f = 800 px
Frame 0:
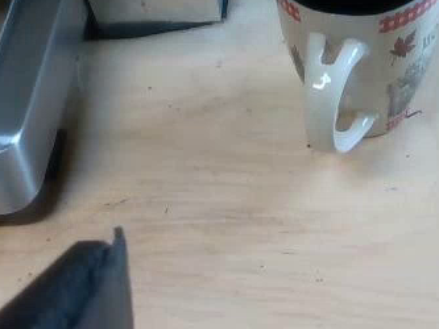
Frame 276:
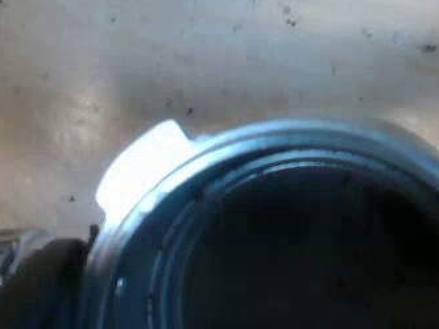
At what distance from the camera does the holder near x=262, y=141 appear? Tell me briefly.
In this image, the depth of the holder near x=262, y=141 is roughly 10.4 cm.
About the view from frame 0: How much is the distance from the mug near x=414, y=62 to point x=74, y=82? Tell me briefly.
Taking depth into account, the mug near x=414, y=62 and point x=74, y=82 are 20.8 cm apart.
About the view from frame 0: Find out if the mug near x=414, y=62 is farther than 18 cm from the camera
Yep
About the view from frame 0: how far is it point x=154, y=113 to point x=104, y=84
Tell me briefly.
The vector from point x=154, y=113 to point x=104, y=84 has a length of 4.2 cm.
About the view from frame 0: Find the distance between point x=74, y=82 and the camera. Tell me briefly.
Along the camera's viewing axis, point x=74, y=82 is 48.3 cm out.
